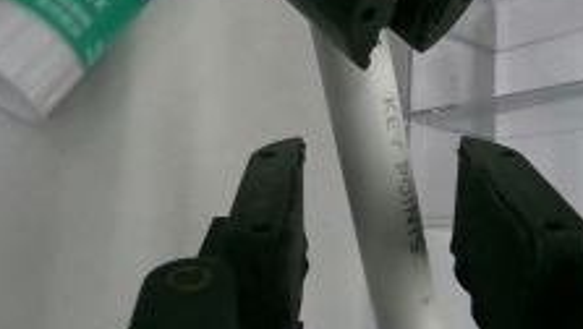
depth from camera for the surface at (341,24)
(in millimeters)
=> 79 millimeters from the camera.
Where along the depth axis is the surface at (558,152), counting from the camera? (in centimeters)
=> 16.4 centimeters.
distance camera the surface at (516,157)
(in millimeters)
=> Somewhere near 80 millimeters.
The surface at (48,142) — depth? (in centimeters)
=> About 14.7 centimeters.
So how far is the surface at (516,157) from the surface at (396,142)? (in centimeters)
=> It's about 2.2 centimeters.
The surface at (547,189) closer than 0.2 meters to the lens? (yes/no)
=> yes
